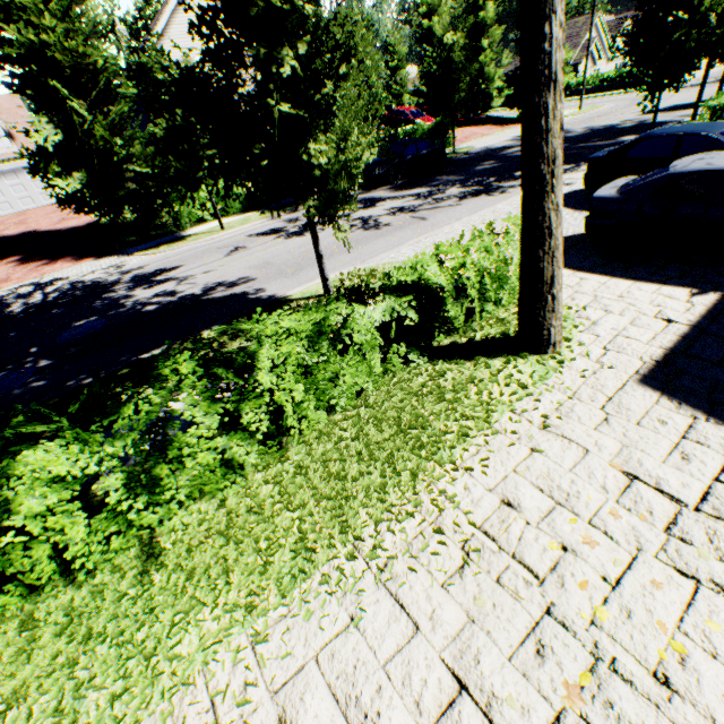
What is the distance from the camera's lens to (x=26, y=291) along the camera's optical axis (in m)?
13.6

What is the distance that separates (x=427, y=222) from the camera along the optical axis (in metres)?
11.9

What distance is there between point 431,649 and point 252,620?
1529 mm

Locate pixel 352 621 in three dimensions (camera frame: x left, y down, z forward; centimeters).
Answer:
(8, 210, 293)

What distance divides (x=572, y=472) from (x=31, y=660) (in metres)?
5.33

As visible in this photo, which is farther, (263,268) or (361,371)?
(263,268)

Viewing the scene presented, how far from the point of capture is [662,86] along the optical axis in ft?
45.9

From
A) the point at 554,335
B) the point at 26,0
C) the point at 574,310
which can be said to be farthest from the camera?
the point at 26,0

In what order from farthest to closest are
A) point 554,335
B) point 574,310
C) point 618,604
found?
point 574,310, point 554,335, point 618,604

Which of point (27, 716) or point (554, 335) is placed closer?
point (27, 716)

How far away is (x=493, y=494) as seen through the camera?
3693 millimetres

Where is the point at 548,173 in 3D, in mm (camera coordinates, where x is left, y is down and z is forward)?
(-2133, -2158, 4148)

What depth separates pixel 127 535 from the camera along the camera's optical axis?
394 cm

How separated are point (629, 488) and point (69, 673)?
17.2 feet

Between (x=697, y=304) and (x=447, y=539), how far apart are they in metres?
5.65

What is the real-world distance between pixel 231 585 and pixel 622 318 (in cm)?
649

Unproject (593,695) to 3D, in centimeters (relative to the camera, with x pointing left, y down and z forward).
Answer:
(-154, 222, 241)

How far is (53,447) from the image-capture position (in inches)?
125

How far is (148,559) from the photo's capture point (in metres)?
3.79

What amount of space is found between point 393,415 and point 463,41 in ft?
72.7

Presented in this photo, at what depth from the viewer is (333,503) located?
3910 mm

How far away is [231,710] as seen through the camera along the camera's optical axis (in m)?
2.67

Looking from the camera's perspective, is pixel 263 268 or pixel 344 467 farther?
pixel 263 268
